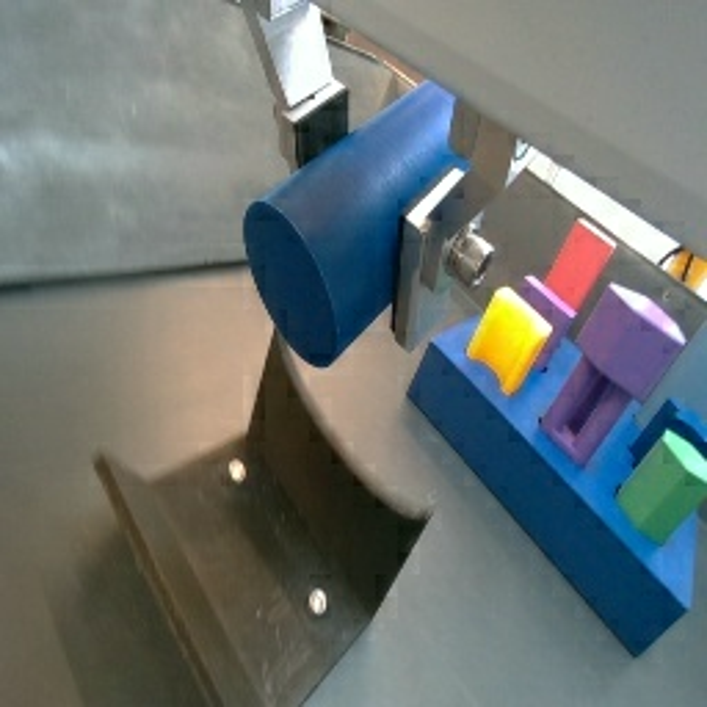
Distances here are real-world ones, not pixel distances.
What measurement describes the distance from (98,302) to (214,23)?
251mm

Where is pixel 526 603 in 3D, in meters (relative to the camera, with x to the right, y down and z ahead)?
(0.127, 0.132, 0.301)

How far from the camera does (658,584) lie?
0.959ft

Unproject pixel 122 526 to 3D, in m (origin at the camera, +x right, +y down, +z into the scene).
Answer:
(-0.098, 0.057, 0.188)

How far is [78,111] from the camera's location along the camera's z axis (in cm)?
32.9

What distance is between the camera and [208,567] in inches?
8.73

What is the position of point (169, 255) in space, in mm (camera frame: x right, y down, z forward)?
(-152, -64, 371)

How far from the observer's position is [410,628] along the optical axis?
0.254 m

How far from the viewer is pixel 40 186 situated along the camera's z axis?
0.306 metres

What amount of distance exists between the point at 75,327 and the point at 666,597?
1.404 feet

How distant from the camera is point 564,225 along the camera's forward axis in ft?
1.798

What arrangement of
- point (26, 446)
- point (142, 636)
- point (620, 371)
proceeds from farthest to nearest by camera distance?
point (620, 371)
point (26, 446)
point (142, 636)

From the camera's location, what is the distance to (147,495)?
0.225 metres

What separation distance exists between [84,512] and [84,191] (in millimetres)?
197

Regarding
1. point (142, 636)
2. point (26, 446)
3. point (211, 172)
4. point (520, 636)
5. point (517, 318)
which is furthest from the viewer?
point (211, 172)

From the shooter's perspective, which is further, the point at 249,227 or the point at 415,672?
the point at 415,672

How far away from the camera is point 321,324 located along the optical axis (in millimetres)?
119

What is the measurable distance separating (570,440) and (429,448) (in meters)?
0.114

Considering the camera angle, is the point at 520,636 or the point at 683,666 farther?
the point at 683,666

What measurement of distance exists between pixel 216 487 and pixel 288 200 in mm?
176

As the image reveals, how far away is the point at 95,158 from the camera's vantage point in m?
0.334

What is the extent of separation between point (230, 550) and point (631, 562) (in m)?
0.275

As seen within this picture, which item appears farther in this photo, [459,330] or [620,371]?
[459,330]
